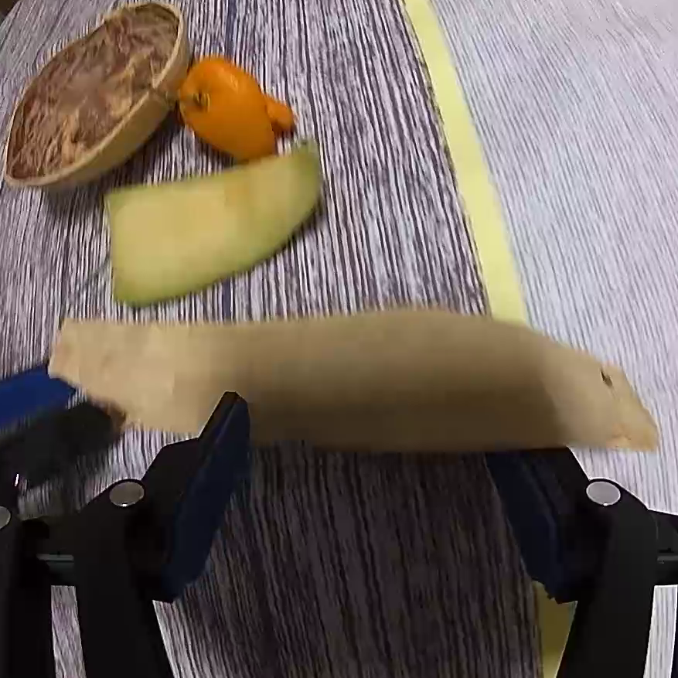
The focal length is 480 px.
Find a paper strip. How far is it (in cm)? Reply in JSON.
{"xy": [356, 384], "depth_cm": 12.2}
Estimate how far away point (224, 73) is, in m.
0.144
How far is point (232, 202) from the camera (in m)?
0.152
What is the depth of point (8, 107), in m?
0.249
